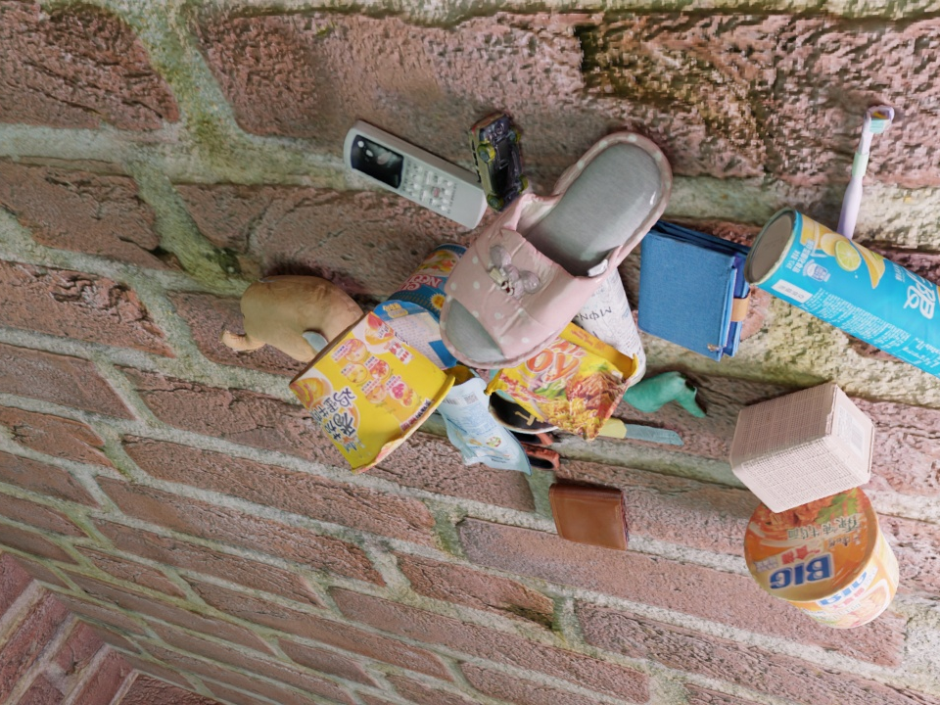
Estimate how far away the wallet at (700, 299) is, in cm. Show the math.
Opposite edges: (695, 230), (695, 352)
True span ≈ 11.4 cm
Span in pixels = 352 - 230 = 122 px
Focal length ≈ 900 px
Depth = focal length × true span / span in pixels = 900 × 11.4 / 122 = 84.1 cm
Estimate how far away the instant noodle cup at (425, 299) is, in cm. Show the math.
Opposite edges: (443, 244), (443, 369)
True span ≈ 13.0 cm
Span in pixels = 369 - 244 = 125 px
Depth = focal length × true span / span in pixels = 900 × 13.0 / 125 = 93.6 cm
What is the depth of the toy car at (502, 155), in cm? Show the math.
Opposite edges: (488, 114), (503, 210)
True span ≈ 8.8 cm
Span in pixels = √((503 - 488)² + (210 - 114)²) = 97 px
Depth = focal length × true span / span in pixels = 900 × 8.8 / 97 = 81.6 cm
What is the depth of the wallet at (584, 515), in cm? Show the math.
Opposite edges: (552, 515), (625, 515)
True span ≈ 10.0 cm
Span in pixels = 625 - 552 = 73 px
Depth = focal length × true span / span in pixels = 900 × 10.0 / 73 = 123.3 cm
